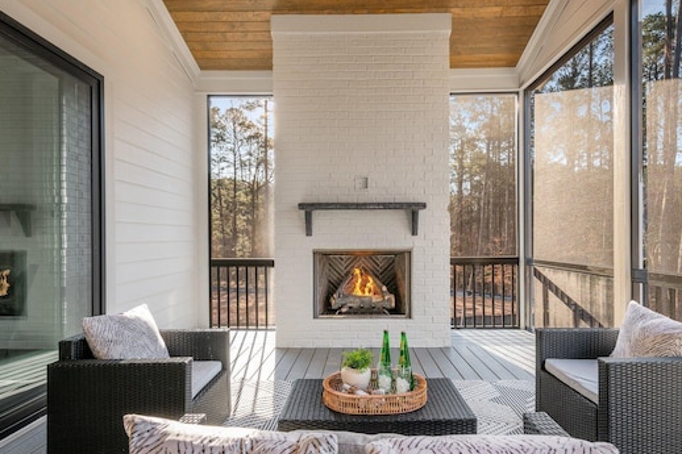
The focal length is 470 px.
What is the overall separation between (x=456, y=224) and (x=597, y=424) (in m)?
3.51

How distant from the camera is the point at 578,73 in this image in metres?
4.28

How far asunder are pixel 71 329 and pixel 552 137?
15.1ft

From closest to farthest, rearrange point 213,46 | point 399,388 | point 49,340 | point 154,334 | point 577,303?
1. point 399,388
2. point 154,334
3. point 49,340
4. point 577,303
5. point 213,46

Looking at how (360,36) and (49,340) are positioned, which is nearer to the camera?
(49,340)

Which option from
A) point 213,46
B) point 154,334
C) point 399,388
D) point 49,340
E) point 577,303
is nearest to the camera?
point 399,388

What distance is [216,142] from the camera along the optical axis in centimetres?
570

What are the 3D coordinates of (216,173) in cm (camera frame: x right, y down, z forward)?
(-148, -64, 569)

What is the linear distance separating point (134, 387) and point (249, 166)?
12.3 feet

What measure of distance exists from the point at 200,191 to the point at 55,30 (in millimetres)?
2608

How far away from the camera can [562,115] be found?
454cm

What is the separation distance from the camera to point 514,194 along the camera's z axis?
17.9 ft

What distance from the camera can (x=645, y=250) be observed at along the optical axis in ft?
10.7

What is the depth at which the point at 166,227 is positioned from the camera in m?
4.79

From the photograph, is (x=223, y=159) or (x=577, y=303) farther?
(x=223, y=159)

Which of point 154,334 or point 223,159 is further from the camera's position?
point 223,159

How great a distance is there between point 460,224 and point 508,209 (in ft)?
1.98

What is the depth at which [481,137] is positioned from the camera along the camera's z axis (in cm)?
547

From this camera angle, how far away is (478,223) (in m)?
5.47

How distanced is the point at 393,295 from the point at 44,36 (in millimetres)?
3624

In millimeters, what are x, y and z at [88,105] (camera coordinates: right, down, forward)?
(-1879, -902, 3609)

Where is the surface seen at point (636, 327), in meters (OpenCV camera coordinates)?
(1.55, 0.53, 2.39)

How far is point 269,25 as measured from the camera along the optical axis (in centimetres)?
484
